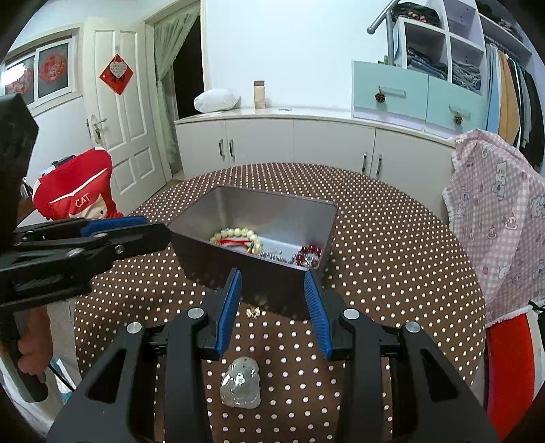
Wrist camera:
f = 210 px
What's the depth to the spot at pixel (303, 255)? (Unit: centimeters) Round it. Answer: The depth is 23 centimeters.
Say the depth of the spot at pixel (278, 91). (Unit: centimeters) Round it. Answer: It's 124 centimeters away.
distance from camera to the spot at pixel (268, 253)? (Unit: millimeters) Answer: It's about 239 millimeters away.
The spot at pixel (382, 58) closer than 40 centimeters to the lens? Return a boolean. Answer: False
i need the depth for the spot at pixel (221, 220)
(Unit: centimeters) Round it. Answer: I'd say 27 centimeters.
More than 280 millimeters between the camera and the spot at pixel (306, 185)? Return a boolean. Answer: True
